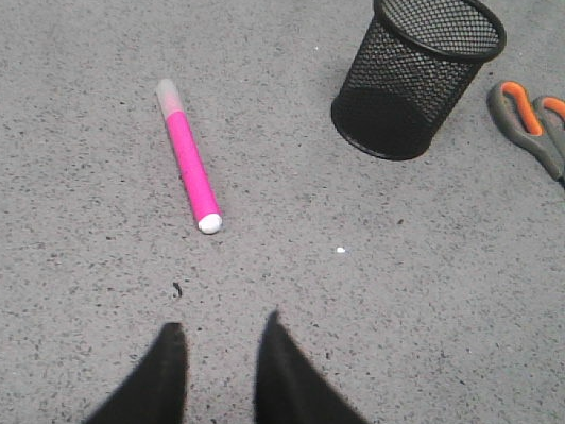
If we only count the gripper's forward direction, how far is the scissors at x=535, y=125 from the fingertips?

33.1 centimeters more.

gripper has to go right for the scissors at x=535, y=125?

yes

